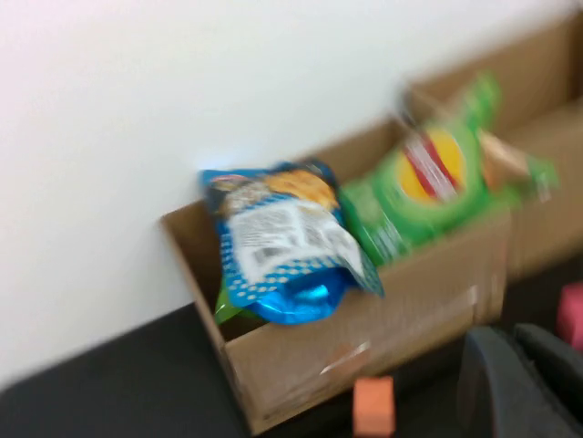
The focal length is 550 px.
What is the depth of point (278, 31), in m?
0.567
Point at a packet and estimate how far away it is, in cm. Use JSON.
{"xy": [290, 257], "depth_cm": 45.7}
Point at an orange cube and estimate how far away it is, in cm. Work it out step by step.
Location: (373, 408)
Endpoints: (353, 406), (393, 406)
Apparent span = 393 - 353 = 40 px
True span ≈ 3.9 cm
Distance from the camera = focal length · true span / apparent span = 550 · 3.9 / 40 = 53.6 cm
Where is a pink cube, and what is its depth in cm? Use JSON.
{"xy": [569, 317], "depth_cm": 59.3}
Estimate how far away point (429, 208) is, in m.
0.531
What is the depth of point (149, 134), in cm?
57.4
